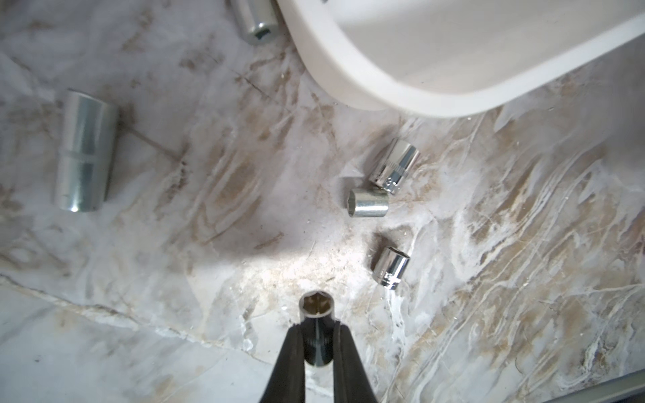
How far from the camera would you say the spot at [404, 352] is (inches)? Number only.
6.7
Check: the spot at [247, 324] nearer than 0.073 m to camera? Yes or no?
No.
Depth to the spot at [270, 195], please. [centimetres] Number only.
12.7
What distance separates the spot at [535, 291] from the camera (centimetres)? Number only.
17.7
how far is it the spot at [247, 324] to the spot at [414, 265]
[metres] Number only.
0.114
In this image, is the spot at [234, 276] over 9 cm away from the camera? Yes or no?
Yes.
